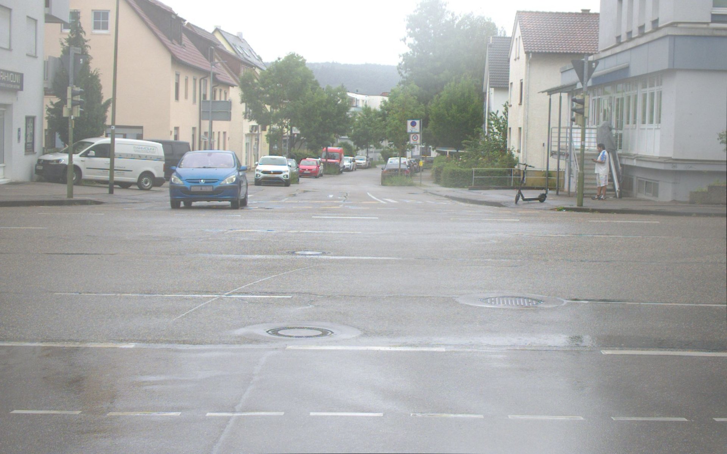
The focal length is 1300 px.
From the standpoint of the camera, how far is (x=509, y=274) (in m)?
18.3

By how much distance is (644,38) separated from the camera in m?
44.6

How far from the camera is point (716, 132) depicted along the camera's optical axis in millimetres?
37079

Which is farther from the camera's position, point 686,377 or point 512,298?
point 512,298

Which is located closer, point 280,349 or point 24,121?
point 280,349

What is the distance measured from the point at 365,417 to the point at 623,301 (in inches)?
305

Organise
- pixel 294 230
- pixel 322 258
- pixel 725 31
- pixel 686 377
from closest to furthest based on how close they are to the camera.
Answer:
1. pixel 686 377
2. pixel 322 258
3. pixel 294 230
4. pixel 725 31

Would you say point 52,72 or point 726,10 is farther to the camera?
point 52,72

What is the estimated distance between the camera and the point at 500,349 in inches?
493

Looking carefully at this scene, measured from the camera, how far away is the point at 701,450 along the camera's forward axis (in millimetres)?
8064

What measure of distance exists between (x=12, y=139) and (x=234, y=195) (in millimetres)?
14416

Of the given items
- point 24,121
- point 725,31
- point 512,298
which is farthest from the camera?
point 24,121

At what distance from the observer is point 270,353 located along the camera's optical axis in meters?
12.2

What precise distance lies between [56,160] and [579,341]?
35513 mm

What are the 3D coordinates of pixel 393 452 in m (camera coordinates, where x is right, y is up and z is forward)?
(0.20, -1.41, 8.00)

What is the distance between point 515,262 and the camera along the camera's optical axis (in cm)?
1993

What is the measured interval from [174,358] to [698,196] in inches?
1101

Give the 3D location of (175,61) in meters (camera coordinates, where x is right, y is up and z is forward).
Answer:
(-9.39, 8.10, 65.68)

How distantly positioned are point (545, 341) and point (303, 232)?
11.5m

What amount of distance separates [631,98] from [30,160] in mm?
21268

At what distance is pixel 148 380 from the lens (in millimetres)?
10660

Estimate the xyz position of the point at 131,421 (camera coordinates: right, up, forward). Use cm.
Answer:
(-156, -135, 886)

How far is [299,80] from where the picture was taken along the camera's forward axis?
7689cm
